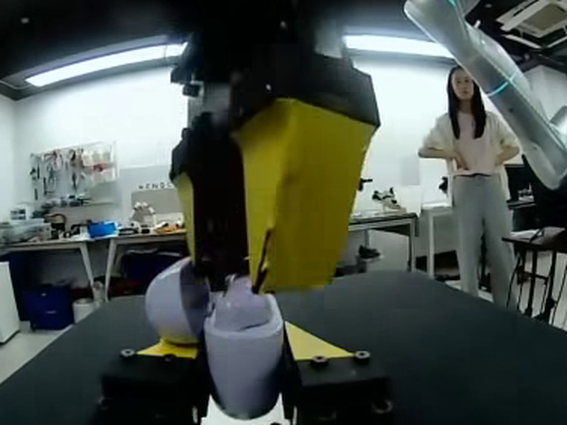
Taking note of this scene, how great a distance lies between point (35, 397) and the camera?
0.224 m

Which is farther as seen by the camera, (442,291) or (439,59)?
(439,59)

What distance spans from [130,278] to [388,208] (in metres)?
2.228

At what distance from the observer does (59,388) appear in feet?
0.832

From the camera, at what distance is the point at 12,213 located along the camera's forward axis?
2562 millimetres

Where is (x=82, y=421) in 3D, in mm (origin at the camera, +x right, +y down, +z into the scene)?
(-182, 201, 206)

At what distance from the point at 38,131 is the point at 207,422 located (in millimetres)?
3965

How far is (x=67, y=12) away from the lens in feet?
7.607

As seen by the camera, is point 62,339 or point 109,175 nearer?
point 62,339

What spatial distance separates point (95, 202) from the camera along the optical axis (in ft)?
9.487

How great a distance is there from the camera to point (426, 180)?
9.976 feet

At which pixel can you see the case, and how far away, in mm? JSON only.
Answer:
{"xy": [242, 357], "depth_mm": 79}

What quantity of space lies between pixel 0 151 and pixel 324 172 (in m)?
4.107

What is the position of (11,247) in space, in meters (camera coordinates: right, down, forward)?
(-2.587, 0.363, 2.215)

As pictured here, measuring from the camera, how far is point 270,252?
0.068m

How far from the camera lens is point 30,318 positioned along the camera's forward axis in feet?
6.480

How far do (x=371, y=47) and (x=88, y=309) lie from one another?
376.5 centimetres

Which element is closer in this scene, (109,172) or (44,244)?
(44,244)
